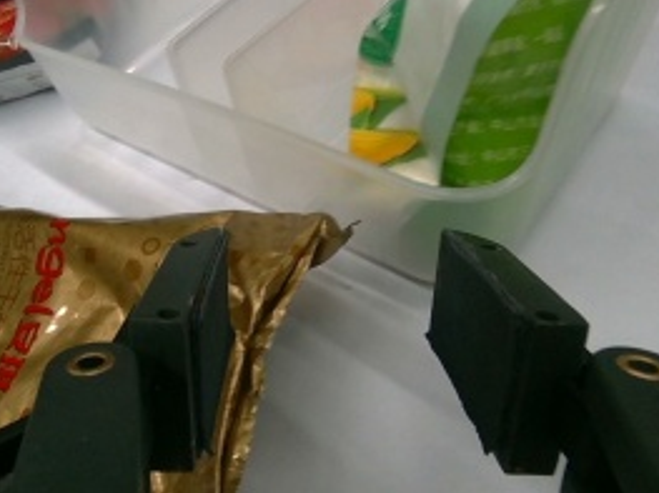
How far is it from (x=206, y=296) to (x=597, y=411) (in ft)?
0.18

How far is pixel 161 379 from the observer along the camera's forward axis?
0.237ft

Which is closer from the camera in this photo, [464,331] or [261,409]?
[464,331]

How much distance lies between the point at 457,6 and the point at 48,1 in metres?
0.21

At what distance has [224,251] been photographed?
0.10 metres

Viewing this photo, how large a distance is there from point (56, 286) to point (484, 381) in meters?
0.13

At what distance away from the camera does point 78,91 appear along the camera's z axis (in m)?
0.22

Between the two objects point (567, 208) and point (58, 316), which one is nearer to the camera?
point (58, 316)

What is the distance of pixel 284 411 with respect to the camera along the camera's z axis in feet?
0.51

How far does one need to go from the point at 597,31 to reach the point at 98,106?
18.7 centimetres

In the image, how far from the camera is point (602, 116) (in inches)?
7.85

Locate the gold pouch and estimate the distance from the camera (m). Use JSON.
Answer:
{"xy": [6, 316], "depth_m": 0.155}

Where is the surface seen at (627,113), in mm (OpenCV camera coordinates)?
(111, -50, 213)

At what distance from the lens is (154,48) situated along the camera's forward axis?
0.29m

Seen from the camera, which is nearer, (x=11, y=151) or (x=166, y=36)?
(x=11, y=151)

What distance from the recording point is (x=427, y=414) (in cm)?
14.9

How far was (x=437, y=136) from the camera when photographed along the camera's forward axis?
128 millimetres

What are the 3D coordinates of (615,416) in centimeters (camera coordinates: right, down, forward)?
(3.2, 1.9, 6.4)
